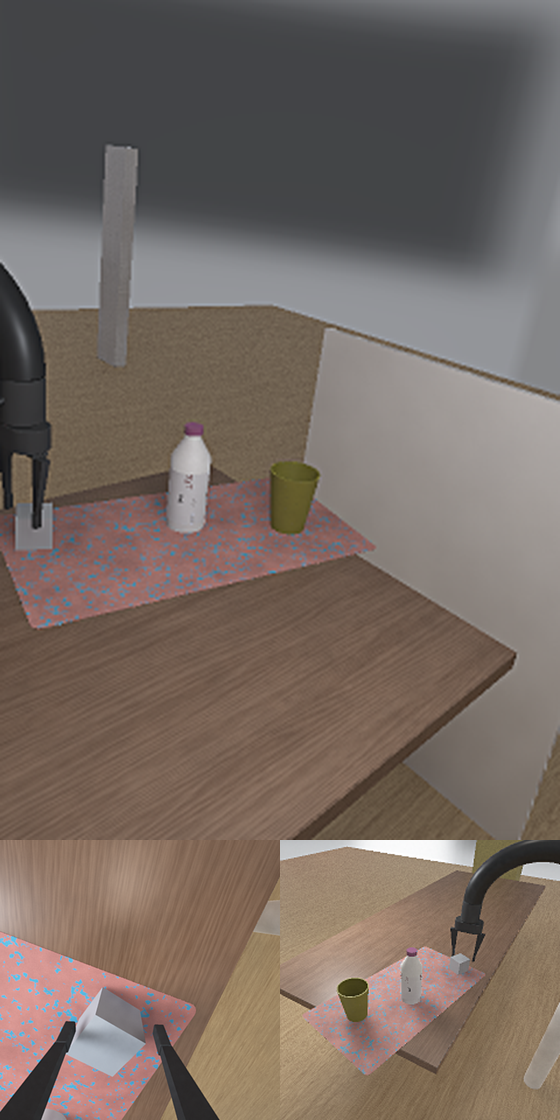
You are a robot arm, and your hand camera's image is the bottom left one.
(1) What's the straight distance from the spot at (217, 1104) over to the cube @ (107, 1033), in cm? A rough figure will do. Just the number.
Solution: 171
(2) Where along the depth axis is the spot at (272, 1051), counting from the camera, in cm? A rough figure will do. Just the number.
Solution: 119
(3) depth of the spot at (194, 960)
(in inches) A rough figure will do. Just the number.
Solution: 7
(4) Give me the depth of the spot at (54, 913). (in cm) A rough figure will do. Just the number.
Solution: 14
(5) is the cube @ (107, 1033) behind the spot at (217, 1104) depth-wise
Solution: No.
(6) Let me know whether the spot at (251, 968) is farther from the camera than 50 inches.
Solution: No.
